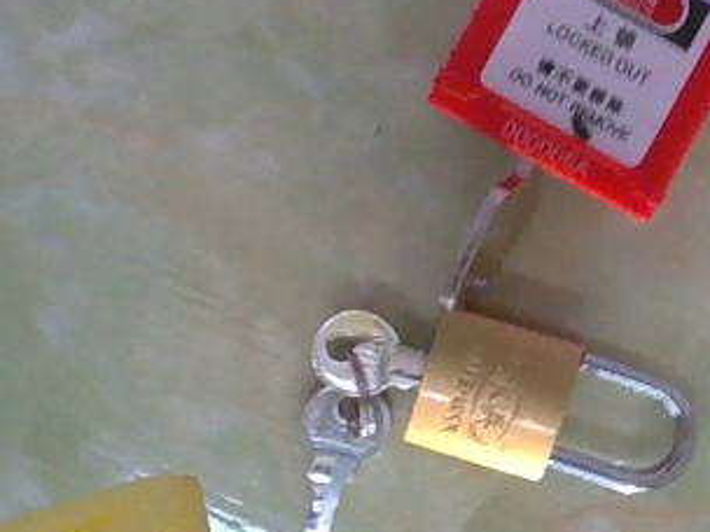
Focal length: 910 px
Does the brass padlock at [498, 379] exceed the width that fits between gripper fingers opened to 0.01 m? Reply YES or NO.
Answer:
YES
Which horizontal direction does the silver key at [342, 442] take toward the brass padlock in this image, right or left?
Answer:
right
